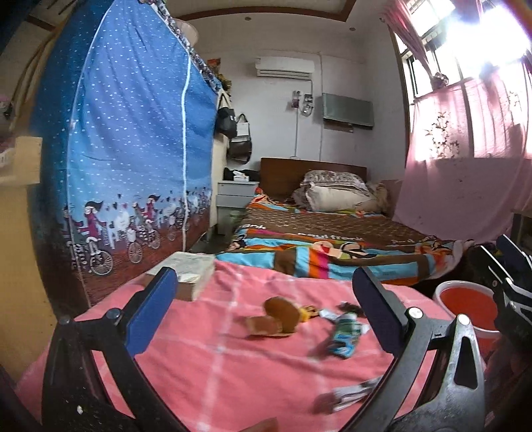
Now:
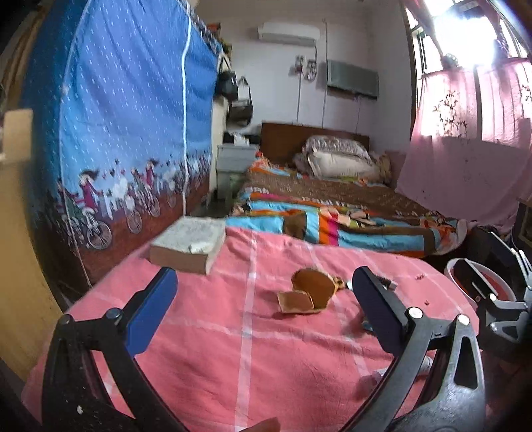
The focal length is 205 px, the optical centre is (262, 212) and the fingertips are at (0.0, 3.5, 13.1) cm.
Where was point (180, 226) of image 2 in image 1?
[172, 259]
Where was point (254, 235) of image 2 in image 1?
[239, 269]
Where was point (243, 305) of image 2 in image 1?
[221, 328]
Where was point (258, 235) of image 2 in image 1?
[244, 269]
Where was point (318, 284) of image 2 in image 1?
[284, 311]
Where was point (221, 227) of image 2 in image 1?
[209, 261]
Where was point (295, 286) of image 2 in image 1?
[267, 312]
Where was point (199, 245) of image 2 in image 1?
[187, 276]
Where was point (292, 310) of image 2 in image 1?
[259, 333]
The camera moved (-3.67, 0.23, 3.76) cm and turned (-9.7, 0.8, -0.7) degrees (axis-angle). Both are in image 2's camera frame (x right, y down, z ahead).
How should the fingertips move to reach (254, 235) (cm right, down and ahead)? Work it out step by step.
In image 1: (239, 269)
Lens distortion: small
Without the rotation = (239, 269) rotated by (9.7, -0.8, 0.7) degrees = (236, 233)
Parallax in x = 236 - 254 = -18 px
Pixels from centre = 236 - 262 = -26 px
Depth = (focal length * move right - pixels from centre * move ahead) / parallax = (205 * (-3.67) - (-26) * 3.76) / (-18) = (-752.35 - (-97.76)) / (-18) = -654.59 / (-18) = 36.4 cm
Right of the camera: about -1.5 cm
Down from the camera: about 4.2 cm
From the fingertips = (right, down, depth) - fingertips = (-1.5, 4.2, 36.4) - (0.0, 3.5, 13.1) = (-1.5, 0.7, 23.3) cm
Would the fingertips close on that exact spot? no
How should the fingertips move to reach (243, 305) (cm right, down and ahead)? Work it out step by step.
In image 1: (221, 328)
Lens distortion: too large to triangulate
Estimated depth: about 21.0 cm
Right of the camera: about -2.1 cm
Down from the camera: about 10.4 cm
From the fingertips = (right, down, depth) - fingertips = (-2.1, 10.4, 21.0) - (0.0, 3.5, 13.1) = (-2.1, 6.9, 7.9) cm
Would the fingertips close on that exact spot? no
